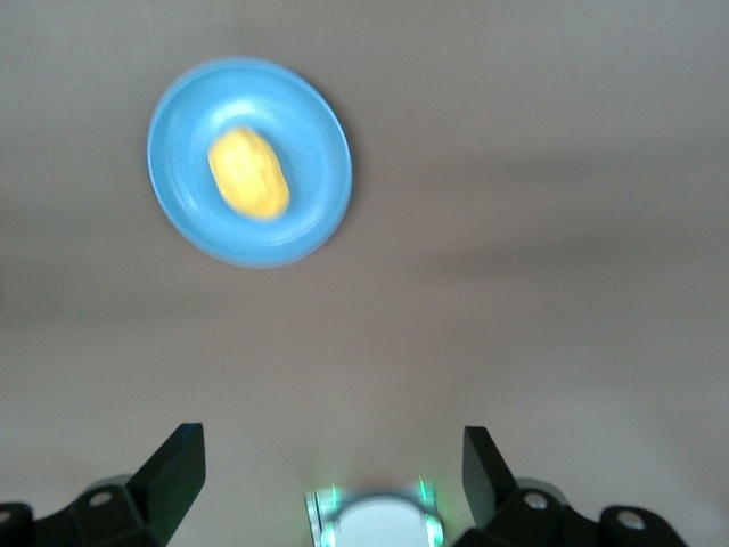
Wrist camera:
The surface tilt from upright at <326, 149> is 80 degrees.
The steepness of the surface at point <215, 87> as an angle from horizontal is 19 degrees.
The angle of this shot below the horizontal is 66 degrees.
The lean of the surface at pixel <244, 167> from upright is 83 degrees.
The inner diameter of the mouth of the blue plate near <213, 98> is 190 millimeters.
